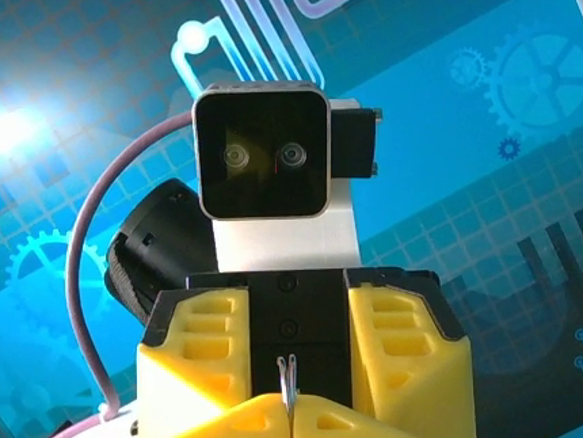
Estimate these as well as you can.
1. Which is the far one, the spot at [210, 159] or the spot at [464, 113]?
The spot at [464, 113].
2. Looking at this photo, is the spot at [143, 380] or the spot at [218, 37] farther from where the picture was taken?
The spot at [218, 37].
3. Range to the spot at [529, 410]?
0.789 meters.
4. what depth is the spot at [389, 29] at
0.685 meters.
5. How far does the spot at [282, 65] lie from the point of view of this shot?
0.693 meters.
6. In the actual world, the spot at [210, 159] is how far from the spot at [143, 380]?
0.074 meters.
